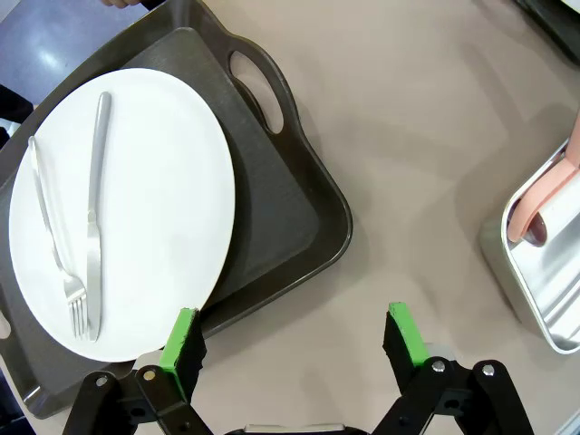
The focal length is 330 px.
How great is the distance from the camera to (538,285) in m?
0.213

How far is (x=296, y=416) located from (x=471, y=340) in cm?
14.9

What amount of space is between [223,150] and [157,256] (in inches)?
3.73

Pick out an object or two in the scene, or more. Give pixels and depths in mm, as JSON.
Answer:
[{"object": "dark rectangular handled tray", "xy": [290, 218], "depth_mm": 242}, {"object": "round white flat plate", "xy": [155, 181], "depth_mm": 245}, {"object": "silver fork", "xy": [50, 236], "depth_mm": 254}]

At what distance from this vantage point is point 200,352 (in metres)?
0.133

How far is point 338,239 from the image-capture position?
21.6 cm

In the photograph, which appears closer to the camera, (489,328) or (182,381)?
(182,381)

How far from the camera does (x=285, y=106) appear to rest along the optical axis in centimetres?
22.4

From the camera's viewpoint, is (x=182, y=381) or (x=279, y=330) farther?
(x=279, y=330)

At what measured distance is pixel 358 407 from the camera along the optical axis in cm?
22.2

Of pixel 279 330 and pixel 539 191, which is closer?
pixel 539 191

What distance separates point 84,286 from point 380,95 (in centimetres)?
29.9

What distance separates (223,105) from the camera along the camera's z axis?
26.1cm

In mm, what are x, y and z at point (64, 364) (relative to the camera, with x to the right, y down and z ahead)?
(-225, 143, 254)

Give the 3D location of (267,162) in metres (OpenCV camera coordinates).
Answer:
(-0.016, -0.046, 0.250)

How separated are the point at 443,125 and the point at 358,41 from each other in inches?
4.11

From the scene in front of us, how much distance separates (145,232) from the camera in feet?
0.796

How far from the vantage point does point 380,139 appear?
24.3 cm
